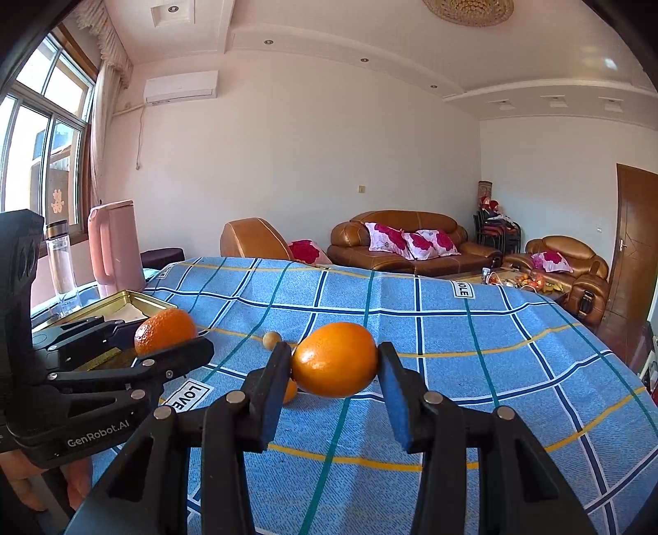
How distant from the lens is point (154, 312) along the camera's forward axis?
1.128 feet

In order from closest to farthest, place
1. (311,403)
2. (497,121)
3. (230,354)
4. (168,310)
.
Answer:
(168,310) < (311,403) < (230,354) < (497,121)

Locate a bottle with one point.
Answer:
(61, 263)

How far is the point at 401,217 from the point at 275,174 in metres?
1.55

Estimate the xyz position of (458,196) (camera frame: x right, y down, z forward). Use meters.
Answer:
(2.031, -1.388, 3.530)

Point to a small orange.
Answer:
(290,391)

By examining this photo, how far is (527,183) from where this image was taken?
9.325 ft

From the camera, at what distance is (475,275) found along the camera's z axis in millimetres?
2601

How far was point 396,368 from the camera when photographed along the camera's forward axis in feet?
0.31

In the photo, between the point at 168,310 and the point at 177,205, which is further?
the point at 177,205

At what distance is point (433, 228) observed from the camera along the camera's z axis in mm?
3028

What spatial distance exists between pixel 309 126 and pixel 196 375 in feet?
9.28

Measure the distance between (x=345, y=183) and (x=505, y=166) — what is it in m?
2.87

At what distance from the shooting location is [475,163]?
3.52 m

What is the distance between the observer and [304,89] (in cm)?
220.9

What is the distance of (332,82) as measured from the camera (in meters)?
2.30

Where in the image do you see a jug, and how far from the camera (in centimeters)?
[117, 244], 40.4 centimeters

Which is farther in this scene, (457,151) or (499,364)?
(457,151)

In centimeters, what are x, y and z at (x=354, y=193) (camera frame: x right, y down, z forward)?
(26.4, -106.2, 284.3)

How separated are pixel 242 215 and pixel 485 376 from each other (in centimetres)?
257.4
